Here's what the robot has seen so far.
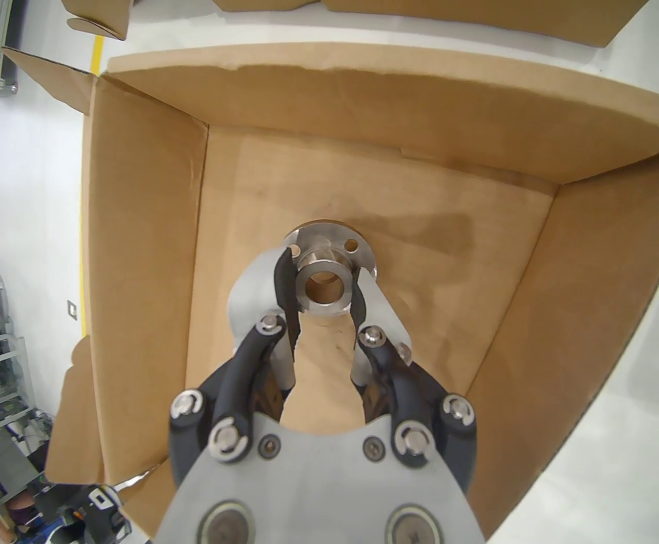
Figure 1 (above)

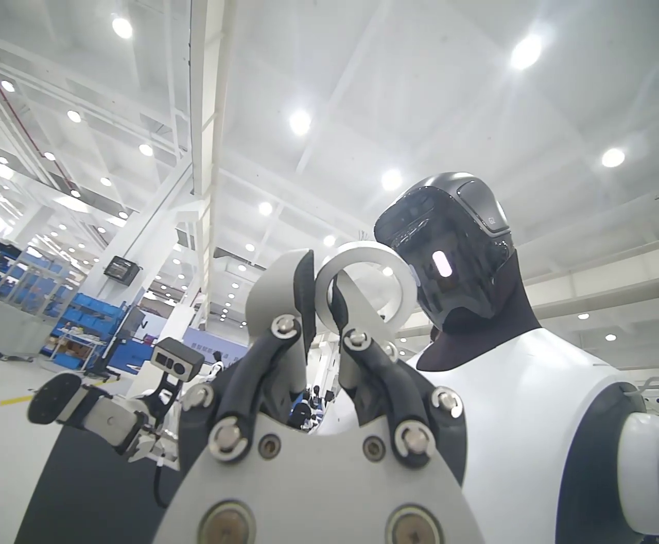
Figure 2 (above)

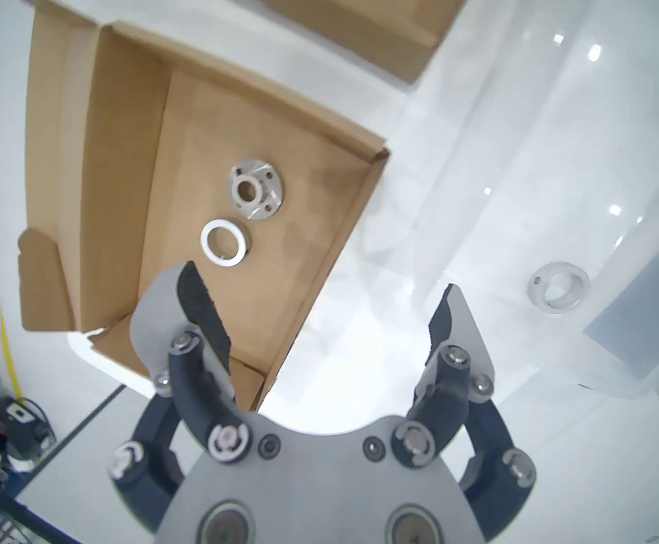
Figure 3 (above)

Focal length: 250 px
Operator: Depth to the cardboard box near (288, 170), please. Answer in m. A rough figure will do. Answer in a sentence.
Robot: I'd say 0.23 metres.
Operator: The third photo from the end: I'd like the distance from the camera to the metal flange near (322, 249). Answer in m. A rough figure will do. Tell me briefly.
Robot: Somewhere near 0.12 metres.
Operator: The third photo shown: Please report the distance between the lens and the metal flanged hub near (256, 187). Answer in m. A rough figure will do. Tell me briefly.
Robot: Estimated at 0.22 metres.
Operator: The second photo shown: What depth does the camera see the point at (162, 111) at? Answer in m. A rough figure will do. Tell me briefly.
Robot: Maybe 4.51 metres.
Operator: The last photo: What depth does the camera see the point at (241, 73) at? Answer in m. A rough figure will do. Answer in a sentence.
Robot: It's about 0.15 metres away.
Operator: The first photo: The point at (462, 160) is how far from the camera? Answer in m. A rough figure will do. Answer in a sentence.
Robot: The camera is 0.11 metres from the point at (462, 160).
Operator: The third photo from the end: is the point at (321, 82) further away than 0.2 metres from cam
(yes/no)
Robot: no
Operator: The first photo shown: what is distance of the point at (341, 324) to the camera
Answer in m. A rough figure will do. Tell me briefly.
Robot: Estimated at 0.15 metres.
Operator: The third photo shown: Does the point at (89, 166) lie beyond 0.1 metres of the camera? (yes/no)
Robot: yes
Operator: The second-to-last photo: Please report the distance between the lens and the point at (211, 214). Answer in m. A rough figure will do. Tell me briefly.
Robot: Roughly 6.88 metres.
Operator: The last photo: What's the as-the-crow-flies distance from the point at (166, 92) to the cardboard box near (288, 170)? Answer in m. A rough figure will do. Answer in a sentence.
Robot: It comes to 0.13 metres.
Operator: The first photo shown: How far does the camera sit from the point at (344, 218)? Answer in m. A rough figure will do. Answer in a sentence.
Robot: That's 0.14 metres.
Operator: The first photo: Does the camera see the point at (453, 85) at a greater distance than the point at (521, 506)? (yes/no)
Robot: no
